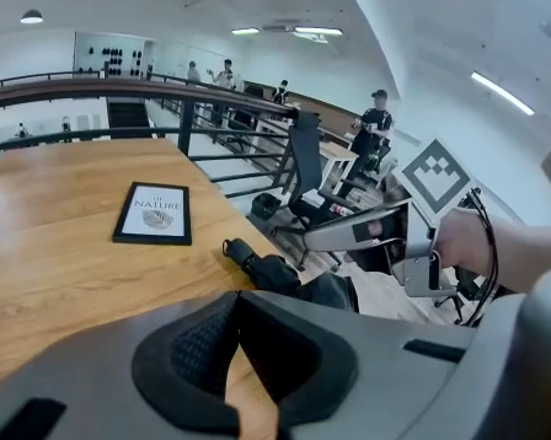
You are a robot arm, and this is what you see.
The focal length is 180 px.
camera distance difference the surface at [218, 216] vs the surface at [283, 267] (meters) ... 0.116
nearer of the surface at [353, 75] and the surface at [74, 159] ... surface at [74, 159]
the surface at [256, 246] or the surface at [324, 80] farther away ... surface at [324, 80]
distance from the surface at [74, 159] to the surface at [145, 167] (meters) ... 0.251
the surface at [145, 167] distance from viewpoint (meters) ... 0.460
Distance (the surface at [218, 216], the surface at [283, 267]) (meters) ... 0.210
